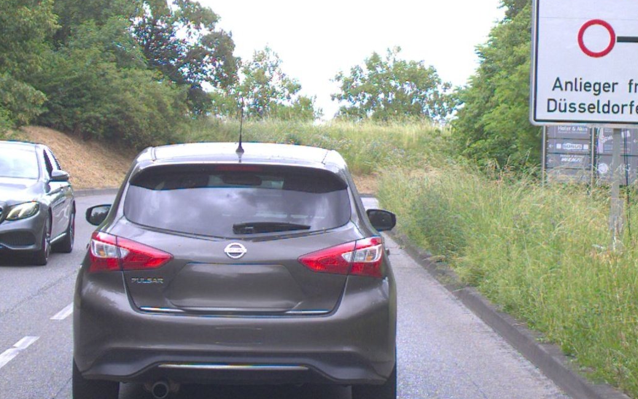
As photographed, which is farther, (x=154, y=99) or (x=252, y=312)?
(x=154, y=99)

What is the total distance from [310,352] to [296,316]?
20 centimetres

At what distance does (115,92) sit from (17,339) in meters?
53.7

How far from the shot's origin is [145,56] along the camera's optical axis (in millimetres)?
72108

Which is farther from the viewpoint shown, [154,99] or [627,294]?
[154,99]

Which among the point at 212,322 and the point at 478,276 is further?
the point at 478,276

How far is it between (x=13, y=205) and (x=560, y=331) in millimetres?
10764

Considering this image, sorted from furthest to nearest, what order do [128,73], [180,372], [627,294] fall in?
[128,73] > [627,294] > [180,372]

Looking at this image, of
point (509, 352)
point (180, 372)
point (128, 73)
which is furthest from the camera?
point (128, 73)

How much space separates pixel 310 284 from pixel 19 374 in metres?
3.44

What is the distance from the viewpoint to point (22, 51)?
186 ft

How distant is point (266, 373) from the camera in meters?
10.7

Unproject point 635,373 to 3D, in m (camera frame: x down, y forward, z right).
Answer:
(0.96, 11.75, 1.76)

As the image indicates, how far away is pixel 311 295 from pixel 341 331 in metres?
0.24

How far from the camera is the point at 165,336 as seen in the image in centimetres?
1069

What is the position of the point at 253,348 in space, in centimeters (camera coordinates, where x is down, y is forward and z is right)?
(75, 1072, -33)

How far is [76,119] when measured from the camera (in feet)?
223

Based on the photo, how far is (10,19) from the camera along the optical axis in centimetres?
5620

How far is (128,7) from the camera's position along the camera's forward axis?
7313 cm

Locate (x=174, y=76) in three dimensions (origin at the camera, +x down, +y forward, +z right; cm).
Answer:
(-415, 7120, -491)

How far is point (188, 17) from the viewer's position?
249 ft

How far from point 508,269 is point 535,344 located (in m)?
4.78

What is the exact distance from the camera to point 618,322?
12045 mm
